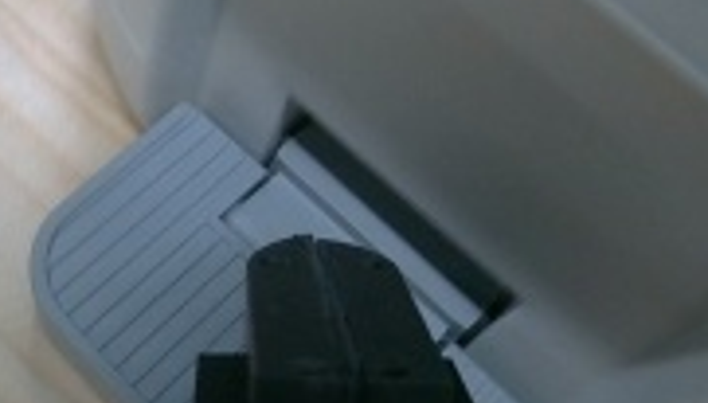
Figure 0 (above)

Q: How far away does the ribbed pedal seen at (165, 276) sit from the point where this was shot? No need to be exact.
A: 112 mm
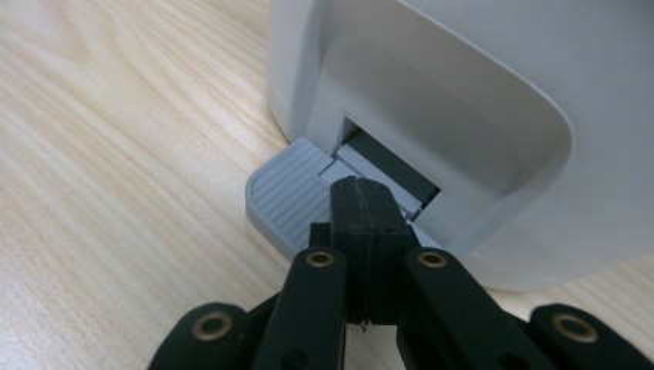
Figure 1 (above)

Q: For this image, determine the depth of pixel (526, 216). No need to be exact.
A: 84 mm
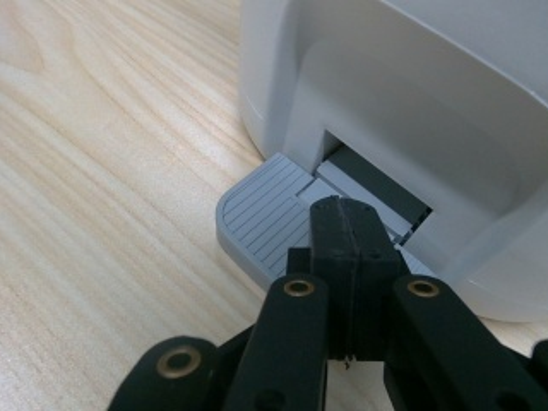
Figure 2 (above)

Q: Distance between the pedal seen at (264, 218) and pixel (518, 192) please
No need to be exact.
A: 67 mm
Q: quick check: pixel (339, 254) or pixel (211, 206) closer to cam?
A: Pixel (339, 254)
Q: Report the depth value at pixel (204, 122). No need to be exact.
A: 152 mm
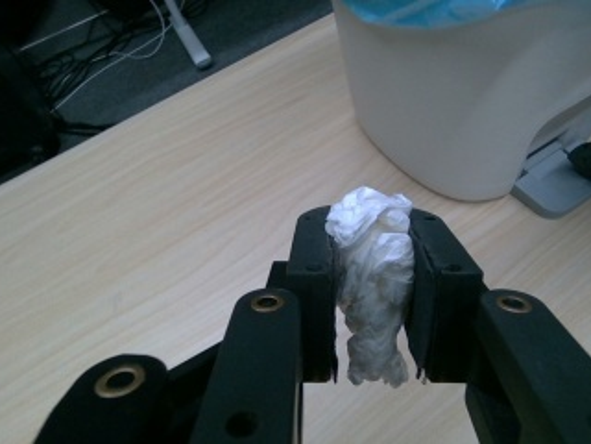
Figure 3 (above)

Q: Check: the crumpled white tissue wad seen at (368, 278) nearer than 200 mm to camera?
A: Yes
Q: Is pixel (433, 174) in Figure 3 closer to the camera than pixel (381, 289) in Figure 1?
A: No
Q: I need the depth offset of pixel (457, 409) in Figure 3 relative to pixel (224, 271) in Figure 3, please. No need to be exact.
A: -92 mm
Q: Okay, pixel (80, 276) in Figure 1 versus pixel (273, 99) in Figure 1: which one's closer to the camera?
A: Pixel (80, 276) in Figure 1
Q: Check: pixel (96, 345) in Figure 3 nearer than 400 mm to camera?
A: Yes
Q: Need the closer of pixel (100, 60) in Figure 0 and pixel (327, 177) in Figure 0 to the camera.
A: Pixel (327, 177) in Figure 0
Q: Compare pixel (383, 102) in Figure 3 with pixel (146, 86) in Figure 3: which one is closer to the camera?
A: Pixel (383, 102) in Figure 3
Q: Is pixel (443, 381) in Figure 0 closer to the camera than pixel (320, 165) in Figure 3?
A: Yes
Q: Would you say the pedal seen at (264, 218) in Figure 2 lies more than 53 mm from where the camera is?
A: Yes
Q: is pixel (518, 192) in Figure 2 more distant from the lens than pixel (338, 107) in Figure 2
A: No
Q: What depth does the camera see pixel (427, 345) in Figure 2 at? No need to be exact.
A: 52 mm
